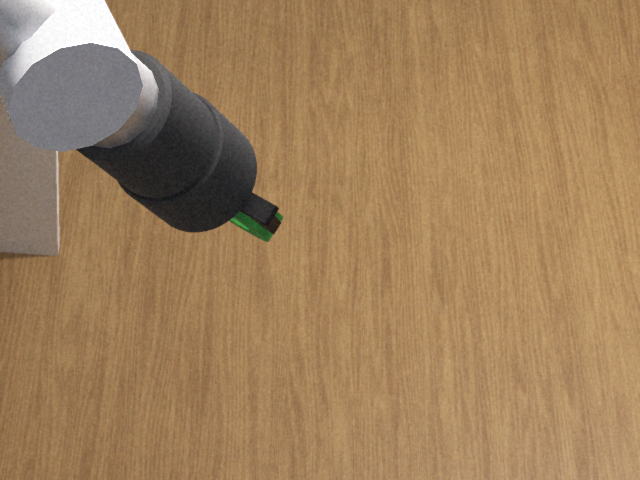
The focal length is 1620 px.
From the look of it, the surface at (358, 71) is 2.66 metres from the camera.
The difference in camera distance, the surface at (156, 335) minus the surface at (242, 147), is 1.20 metres.
The surface at (267, 222) is at a depth of 1.02 metres.
The distance from the camera to the surface at (190, 378) comes out to 2.17 metres.
Along the camera's viewing axis, the surface at (143, 254) is 2.32 metres out.
The distance from the camera to the surface at (576, 439) comes out to 2.16 metres.
